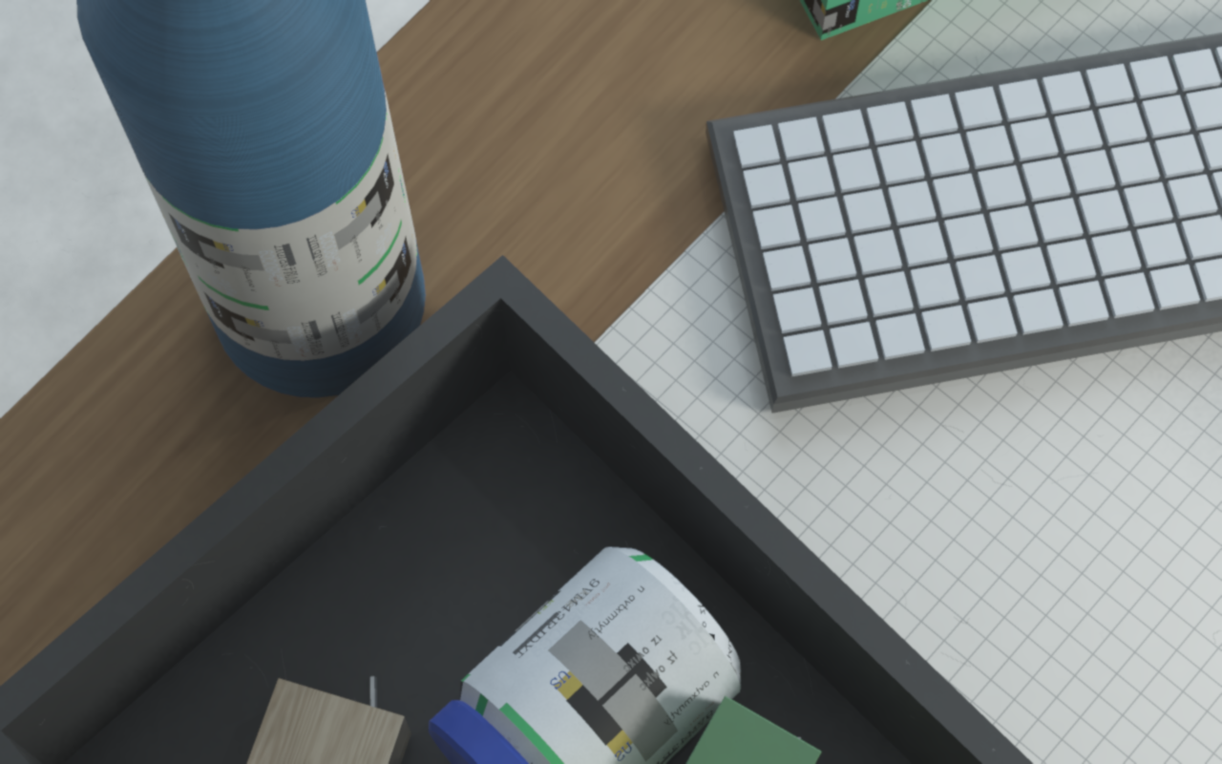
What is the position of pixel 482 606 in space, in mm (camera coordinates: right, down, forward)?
(-50, 87, 813)

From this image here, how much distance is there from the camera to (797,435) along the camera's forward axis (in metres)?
0.84

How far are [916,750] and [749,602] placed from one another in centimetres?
8.6

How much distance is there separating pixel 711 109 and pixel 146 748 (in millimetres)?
352

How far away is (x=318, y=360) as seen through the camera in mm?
814

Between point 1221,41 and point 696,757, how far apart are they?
0.40 metres

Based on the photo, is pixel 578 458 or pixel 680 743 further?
pixel 578 458

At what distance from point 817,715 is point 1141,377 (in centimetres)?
19.5

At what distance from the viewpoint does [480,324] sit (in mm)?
787

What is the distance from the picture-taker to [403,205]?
2.556 ft

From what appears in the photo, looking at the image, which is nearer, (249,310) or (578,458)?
(249,310)

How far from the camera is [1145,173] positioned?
34.08 inches

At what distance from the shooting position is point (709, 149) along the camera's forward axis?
88.6cm

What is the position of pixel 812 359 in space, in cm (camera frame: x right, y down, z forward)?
(8.0, -0.9, 83.5)

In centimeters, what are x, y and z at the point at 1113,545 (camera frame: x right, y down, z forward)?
(19.7, 6.4, 82.4)

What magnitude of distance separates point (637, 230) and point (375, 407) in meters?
0.16

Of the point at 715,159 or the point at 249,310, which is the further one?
the point at 715,159

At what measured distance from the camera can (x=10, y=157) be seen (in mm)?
1853

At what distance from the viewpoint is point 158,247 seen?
181.9cm

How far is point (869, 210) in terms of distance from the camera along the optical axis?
33.85 inches

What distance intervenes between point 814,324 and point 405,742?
23.1 cm
